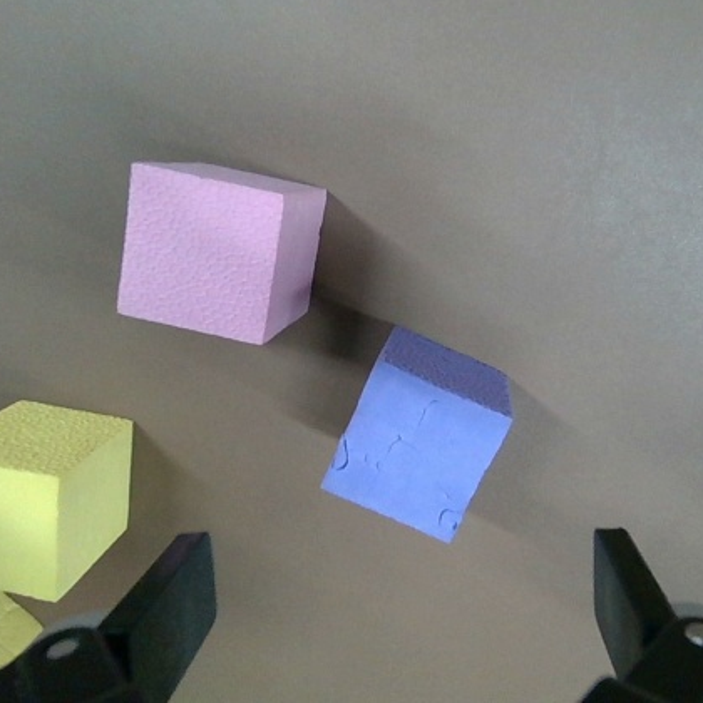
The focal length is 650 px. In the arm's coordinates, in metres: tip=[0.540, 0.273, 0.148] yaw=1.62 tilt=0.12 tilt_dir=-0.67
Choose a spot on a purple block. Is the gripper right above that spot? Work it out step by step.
Purple block: pixel (419, 434)
Spot straight below the gripper: (435, 406)
Gap right in the picture: about -0.008 m
Gap up in the picture: about -0.013 m
Picture right, in the arm's axes = (cos(yaw), sin(yaw)) = (cos(1.62), sin(1.62)) = (-0.049, 0.999)
Picture up, in the arm's axes = (-sin(yaw), cos(yaw)) = (-0.999, -0.049)
Move = gap right * picture right + gap up * picture up = -0.008 * (-0.049, 0.999) + (-0.013) * (-0.999, -0.049) = (0.013, -0.007) m
Goal = tip + move = (0.540, 0.273) + (0.013, -0.007) = (0.553, 0.266) m
Distance to move = sqrt(0.013^2 + (-0.007)^2) = 0.015 m
Lined up (within 0.02 m)? 0.015 < 0.02, so yes
